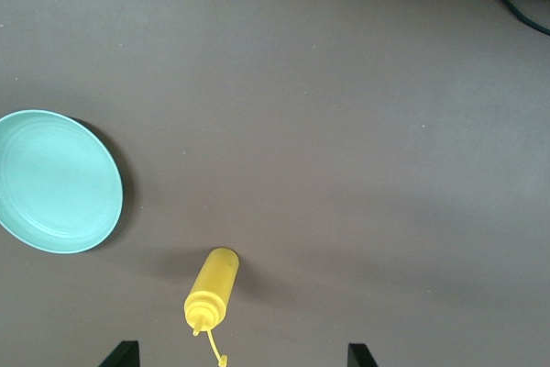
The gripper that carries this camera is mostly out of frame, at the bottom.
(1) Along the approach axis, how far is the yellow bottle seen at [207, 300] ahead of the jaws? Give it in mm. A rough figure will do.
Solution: about 224 mm
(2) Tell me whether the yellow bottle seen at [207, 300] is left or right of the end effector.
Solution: left
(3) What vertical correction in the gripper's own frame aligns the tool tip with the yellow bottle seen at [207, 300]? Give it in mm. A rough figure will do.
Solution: 53 mm down
